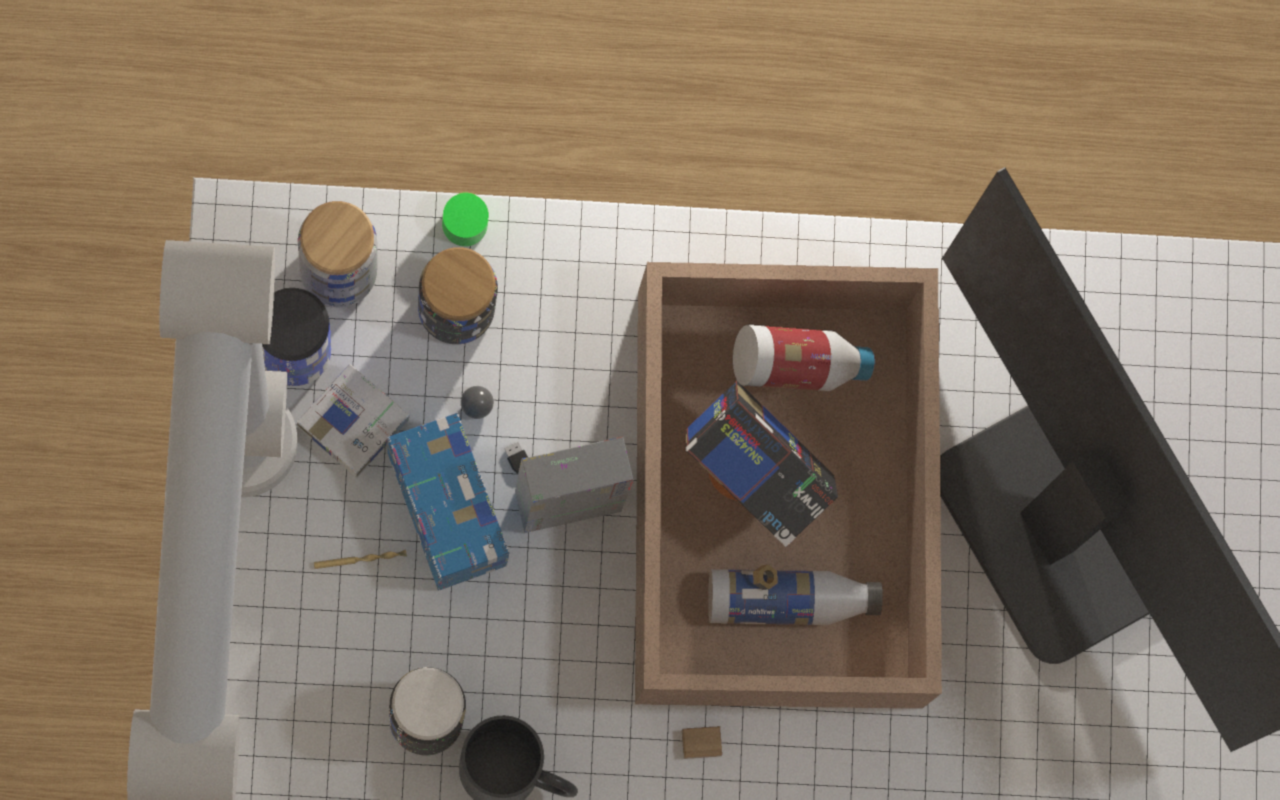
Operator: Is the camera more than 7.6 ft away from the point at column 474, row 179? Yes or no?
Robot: Yes.
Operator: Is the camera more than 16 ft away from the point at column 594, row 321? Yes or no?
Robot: No.
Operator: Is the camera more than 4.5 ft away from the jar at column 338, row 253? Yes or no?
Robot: Yes.
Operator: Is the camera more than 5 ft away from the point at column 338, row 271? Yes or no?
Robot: Yes.
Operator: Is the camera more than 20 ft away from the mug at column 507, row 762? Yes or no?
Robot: No.
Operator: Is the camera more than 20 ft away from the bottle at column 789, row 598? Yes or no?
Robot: No.
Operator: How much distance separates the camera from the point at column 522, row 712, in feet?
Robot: 11.2
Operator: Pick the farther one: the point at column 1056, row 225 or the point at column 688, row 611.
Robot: point at column 1056, row 225
